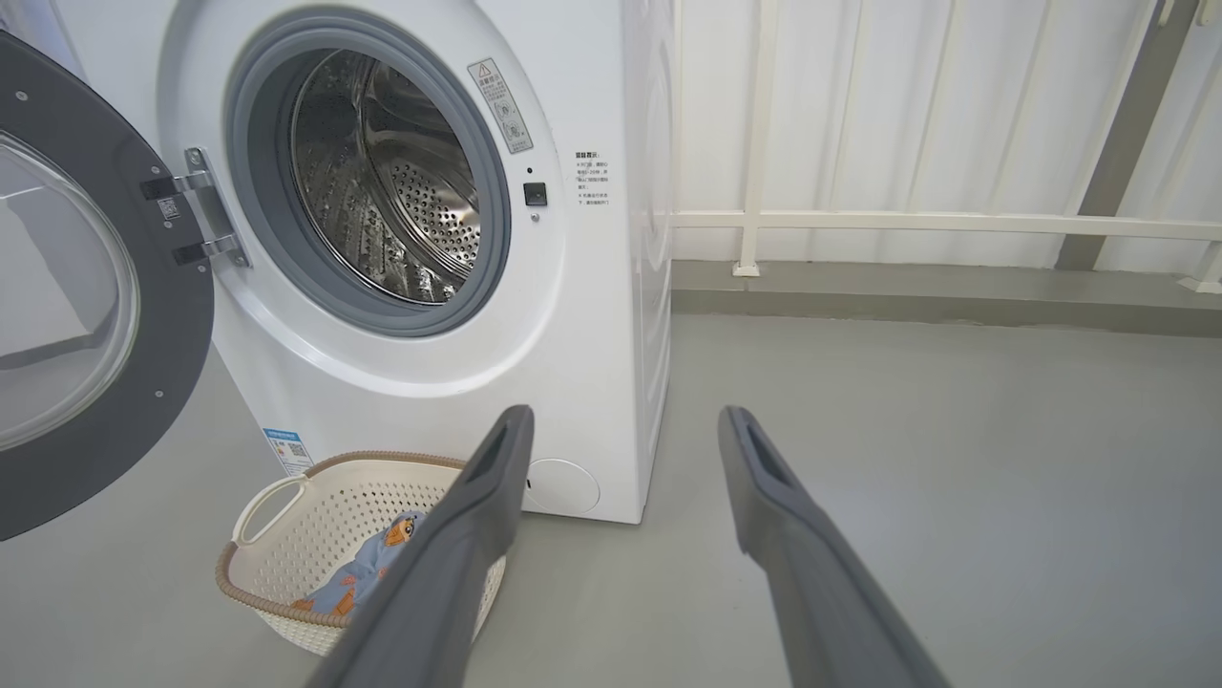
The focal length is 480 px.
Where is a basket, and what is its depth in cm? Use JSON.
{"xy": [363, 485], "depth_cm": 61.5}
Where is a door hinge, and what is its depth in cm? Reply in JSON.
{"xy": [163, 187], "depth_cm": 45.8}
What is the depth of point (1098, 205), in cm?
99.8
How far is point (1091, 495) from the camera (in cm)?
61.8
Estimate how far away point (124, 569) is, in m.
0.62
